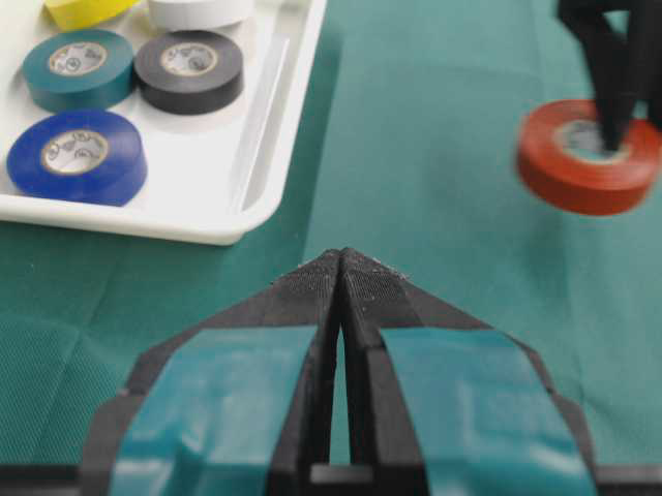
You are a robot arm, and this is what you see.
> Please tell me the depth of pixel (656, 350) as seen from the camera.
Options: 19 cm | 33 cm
33 cm
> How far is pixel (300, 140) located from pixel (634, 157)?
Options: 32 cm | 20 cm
20 cm
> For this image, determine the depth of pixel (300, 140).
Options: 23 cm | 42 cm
42 cm
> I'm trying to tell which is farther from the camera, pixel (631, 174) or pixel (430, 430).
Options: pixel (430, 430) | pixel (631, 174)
pixel (631, 174)
